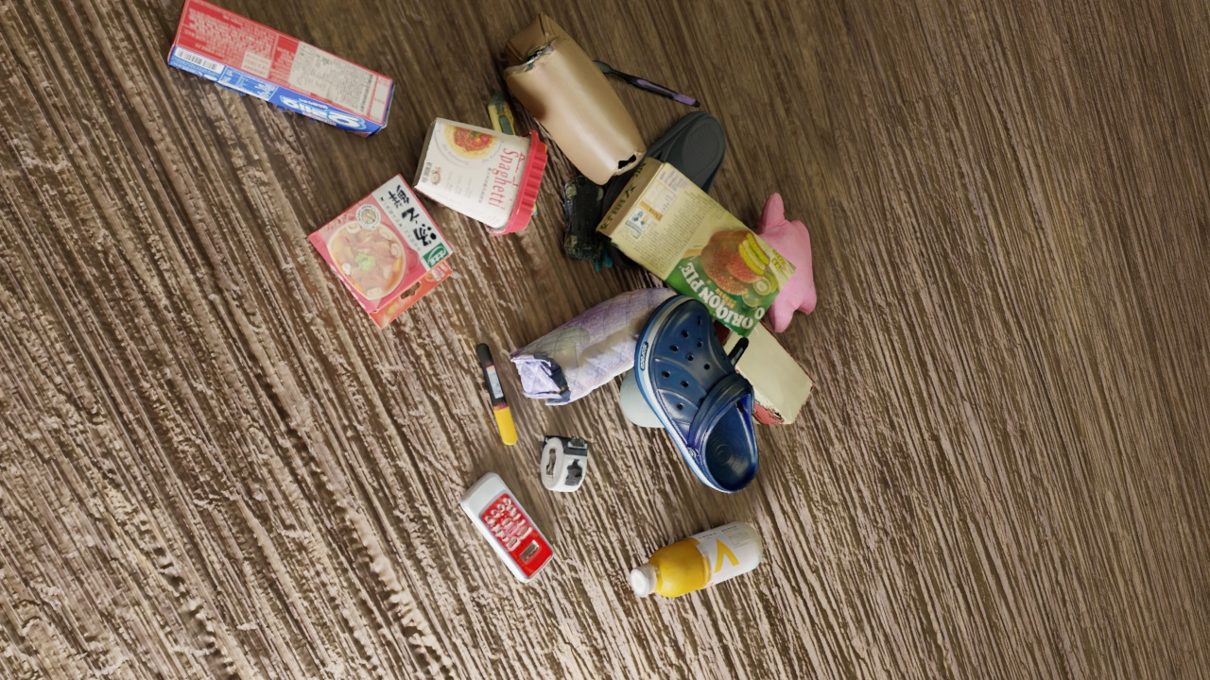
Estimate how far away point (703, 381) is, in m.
0.931
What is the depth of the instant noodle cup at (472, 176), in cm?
95.6
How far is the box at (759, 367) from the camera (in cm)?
118.9
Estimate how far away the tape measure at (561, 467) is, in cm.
102.8
